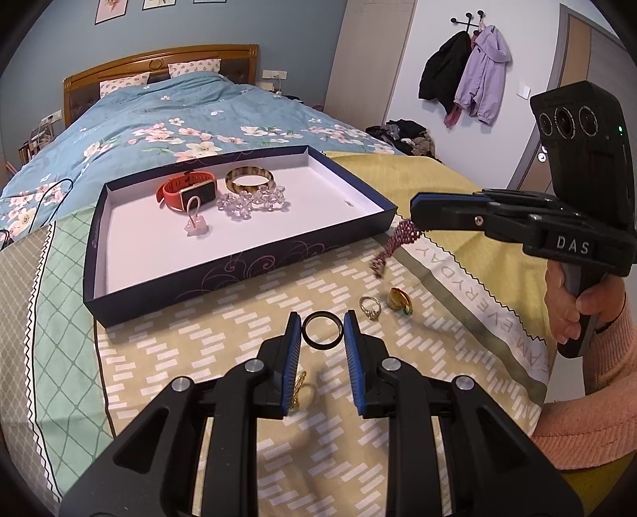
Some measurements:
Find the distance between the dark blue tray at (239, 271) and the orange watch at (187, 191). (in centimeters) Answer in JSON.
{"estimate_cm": 11.7}
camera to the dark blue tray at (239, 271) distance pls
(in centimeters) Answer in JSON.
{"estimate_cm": 17.4}
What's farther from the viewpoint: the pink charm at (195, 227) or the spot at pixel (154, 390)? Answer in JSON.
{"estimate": "pink charm at (195, 227)"}
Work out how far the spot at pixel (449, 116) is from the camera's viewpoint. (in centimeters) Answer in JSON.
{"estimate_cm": 132.9}
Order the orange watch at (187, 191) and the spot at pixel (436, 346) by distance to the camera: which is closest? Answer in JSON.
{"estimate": "spot at pixel (436, 346)"}
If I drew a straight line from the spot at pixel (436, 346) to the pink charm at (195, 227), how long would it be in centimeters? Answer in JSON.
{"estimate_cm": 23.7}
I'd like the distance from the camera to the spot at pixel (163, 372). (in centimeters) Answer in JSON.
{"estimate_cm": 11.8}
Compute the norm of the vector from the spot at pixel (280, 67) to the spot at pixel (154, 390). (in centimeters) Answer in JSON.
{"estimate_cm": 261.7}
